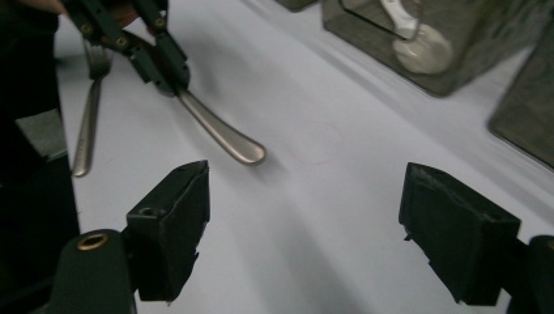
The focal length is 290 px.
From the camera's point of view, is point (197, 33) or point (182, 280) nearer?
point (182, 280)

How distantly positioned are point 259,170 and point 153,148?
0.308ft

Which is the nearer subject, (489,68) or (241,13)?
(489,68)

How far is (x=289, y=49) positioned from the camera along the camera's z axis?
0.912 ft

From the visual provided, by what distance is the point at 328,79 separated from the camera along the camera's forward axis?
0.242m

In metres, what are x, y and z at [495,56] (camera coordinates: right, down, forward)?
(0.161, -0.074, 0.207)

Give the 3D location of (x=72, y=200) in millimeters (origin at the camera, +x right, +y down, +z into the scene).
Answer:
(-198, 42, 273)

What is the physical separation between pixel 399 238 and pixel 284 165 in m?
0.084

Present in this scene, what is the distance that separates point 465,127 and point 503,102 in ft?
0.087

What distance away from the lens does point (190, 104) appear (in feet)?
0.688

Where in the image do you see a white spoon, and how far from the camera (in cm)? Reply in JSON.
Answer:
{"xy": [418, 45], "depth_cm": 19.9}

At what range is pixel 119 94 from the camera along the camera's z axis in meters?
0.281

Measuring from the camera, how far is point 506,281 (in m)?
0.065

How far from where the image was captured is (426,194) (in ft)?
0.277

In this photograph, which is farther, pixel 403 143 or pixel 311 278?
pixel 403 143

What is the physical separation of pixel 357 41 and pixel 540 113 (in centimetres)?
14.6

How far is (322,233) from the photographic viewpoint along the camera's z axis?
16.4 centimetres

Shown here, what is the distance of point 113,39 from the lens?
0.636 ft
